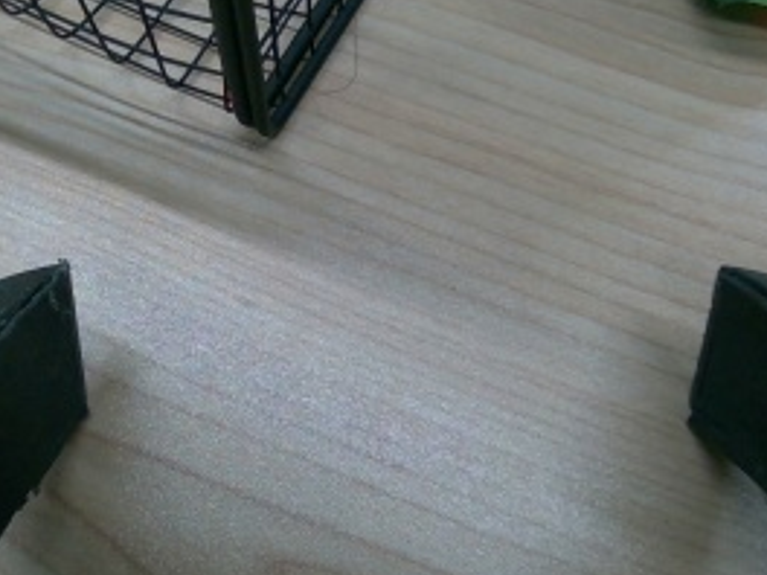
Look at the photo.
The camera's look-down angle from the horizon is 67 degrees.
